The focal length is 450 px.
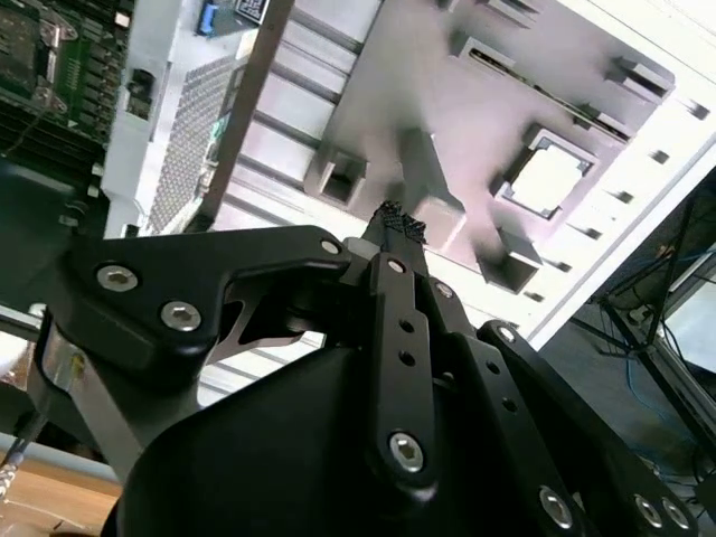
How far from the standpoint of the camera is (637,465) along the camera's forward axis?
8.8cm

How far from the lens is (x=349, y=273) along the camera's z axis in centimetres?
11.6

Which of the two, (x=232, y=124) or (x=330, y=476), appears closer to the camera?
(x=330, y=476)

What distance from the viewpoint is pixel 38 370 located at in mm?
81

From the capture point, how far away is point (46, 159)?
1.163 feet

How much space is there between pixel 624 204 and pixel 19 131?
0.499 meters

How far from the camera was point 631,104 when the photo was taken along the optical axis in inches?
12.98

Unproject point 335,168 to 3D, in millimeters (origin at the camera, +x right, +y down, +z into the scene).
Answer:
(-17, -78, 353)

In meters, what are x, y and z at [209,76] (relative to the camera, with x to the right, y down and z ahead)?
(-0.079, -0.102, 0.238)

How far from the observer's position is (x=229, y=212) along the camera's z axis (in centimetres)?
39.8

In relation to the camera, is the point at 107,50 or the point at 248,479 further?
the point at 107,50

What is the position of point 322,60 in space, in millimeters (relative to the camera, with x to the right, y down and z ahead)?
(-25, -153, 330)

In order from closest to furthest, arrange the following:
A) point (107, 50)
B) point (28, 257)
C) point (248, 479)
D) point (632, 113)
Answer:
point (248, 479), point (28, 257), point (107, 50), point (632, 113)

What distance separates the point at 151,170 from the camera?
20.9 cm

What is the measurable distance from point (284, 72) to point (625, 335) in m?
1.159

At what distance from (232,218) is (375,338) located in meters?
0.341

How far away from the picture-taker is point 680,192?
1.219ft

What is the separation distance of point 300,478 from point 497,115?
33.4cm

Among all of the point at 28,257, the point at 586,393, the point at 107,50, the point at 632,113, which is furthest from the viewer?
the point at 586,393

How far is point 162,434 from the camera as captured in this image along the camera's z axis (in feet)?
0.194

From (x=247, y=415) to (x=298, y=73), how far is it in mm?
319

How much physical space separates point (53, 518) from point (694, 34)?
4.045 ft
